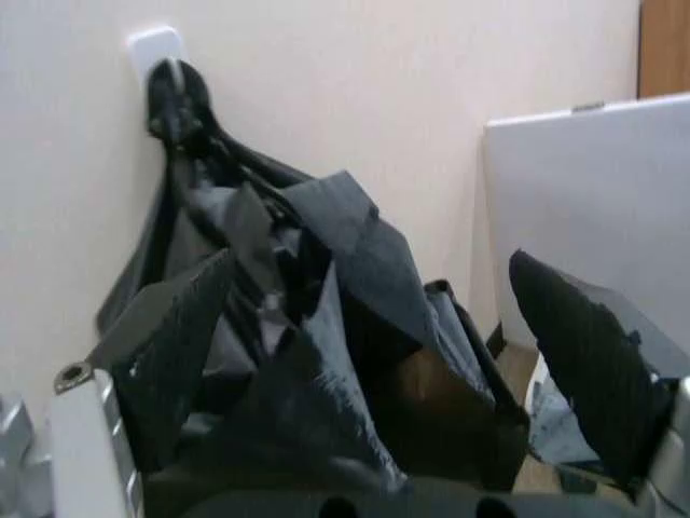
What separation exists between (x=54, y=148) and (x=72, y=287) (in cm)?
9.3

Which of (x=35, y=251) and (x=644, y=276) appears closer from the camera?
(x=35, y=251)

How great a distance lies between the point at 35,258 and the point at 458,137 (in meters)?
0.595

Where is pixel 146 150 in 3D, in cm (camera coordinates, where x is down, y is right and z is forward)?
(-8.1, -19.4, 33.9)

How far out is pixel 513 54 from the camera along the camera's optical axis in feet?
2.301

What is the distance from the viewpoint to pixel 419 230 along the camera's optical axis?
584mm

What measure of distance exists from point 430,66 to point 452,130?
3.67 inches

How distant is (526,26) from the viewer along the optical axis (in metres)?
0.723

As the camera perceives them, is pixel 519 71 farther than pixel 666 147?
Yes

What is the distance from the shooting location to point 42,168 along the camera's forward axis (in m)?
0.295

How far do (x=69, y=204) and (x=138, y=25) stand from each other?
13.9cm

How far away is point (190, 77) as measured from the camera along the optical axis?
13.14 inches

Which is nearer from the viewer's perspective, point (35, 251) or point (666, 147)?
point (35, 251)

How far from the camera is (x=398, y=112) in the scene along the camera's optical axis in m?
0.530

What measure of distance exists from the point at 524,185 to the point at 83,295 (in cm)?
67.5

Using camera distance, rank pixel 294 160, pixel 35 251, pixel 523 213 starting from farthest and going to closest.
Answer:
pixel 523 213, pixel 294 160, pixel 35 251

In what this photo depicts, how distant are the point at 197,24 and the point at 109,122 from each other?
0.115 meters

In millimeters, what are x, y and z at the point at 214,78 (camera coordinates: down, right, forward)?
(-146, -139, 369)

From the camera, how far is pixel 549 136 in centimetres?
58.2

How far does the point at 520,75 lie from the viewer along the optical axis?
72.2 centimetres

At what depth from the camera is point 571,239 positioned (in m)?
0.614

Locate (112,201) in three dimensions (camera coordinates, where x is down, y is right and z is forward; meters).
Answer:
(-0.043, -0.219, 0.327)

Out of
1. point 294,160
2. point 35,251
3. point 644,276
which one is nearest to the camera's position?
point 35,251
